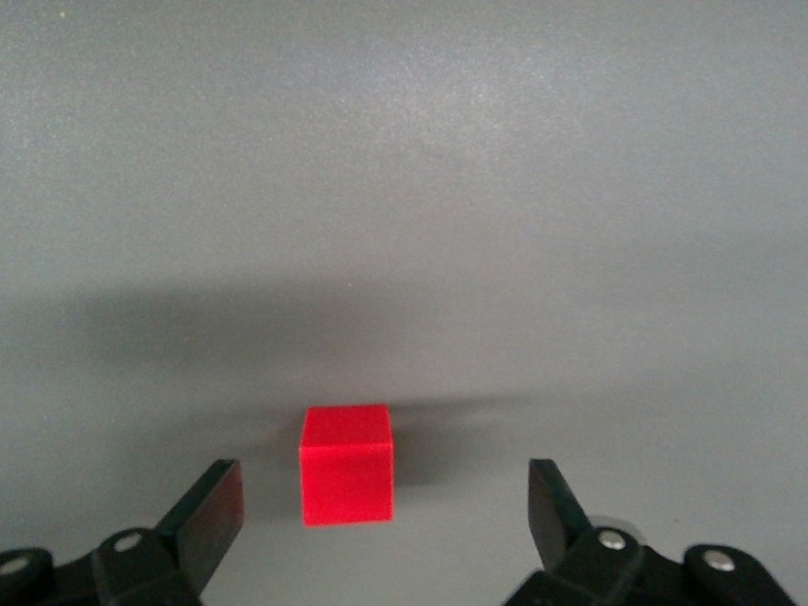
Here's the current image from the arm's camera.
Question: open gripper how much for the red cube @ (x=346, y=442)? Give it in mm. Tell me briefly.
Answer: My estimate is 33 millimetres.

